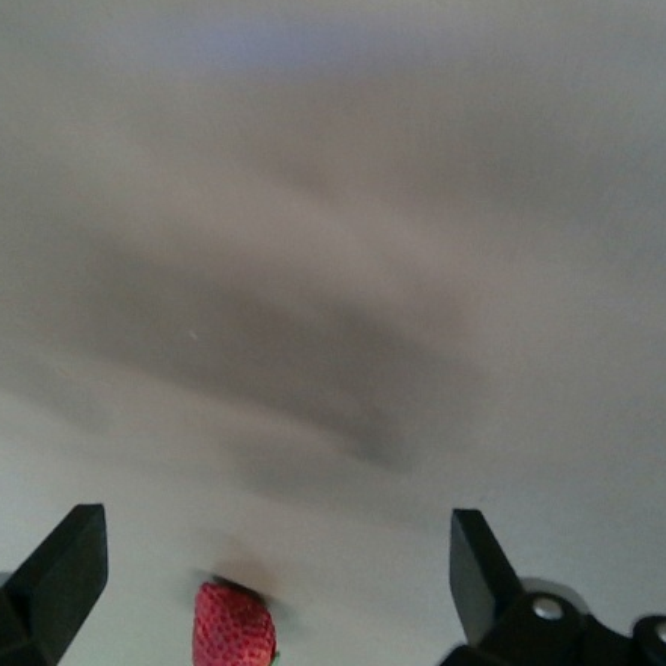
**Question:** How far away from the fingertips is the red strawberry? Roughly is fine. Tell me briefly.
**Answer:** From the end effector fingertips to the red strawberry it is 3in.

